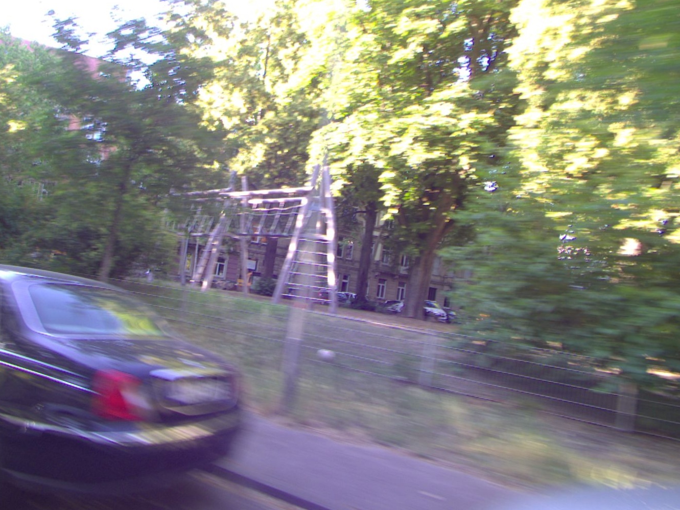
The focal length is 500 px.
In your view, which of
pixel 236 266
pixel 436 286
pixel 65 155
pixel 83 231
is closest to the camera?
pixel 65 155

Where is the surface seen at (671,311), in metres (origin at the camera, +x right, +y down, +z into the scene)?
(4.06, 0.69, 6.73)

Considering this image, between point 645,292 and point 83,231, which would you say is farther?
point 83,231

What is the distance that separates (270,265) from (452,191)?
10231 mm

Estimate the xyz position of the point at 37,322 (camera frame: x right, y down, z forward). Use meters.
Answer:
(-1.87, 0.40, 2.90)

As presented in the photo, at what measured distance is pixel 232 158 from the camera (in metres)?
9.76

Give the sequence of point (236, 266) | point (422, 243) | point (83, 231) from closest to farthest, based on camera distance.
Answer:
point (83, 231) < point (422, 243) < point (236, 266)

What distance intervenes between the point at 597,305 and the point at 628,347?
3.20ft

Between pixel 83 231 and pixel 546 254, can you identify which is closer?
pixel 546 254

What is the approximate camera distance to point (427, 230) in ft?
78.1

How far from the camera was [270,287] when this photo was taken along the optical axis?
26.3 m

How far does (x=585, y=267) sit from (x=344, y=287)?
165 feet

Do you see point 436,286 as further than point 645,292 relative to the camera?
Yes

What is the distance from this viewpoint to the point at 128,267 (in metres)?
12.1

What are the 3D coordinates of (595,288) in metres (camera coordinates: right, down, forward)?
(3.64, 0.49, 7.71)

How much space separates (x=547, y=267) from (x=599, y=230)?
2.81ft

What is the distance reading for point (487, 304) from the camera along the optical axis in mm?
8770

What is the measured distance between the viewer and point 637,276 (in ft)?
26.0

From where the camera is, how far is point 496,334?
300 inches

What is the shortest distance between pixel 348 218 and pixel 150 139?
27.0 metres

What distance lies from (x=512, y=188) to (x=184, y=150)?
5.66m

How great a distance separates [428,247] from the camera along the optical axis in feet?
79.0

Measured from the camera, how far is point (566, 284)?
8250 millimetres
